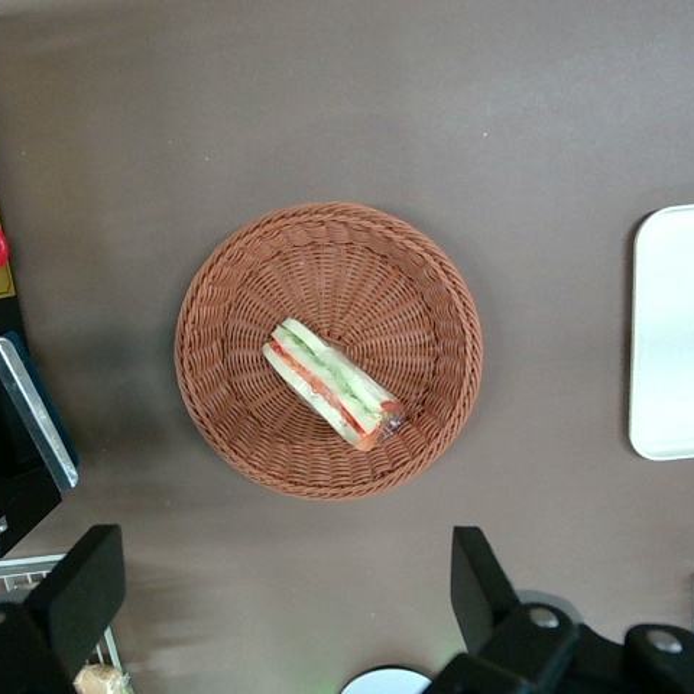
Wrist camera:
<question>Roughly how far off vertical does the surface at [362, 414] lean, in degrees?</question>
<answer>52</answer>
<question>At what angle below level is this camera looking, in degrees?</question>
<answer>75</answer>
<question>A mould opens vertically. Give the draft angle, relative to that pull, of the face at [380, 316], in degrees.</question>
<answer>88</answer>
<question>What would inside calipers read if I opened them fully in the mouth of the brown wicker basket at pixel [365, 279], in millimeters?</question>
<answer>273</answer>
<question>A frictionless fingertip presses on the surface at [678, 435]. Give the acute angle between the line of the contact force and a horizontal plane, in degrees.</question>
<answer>89</answer>
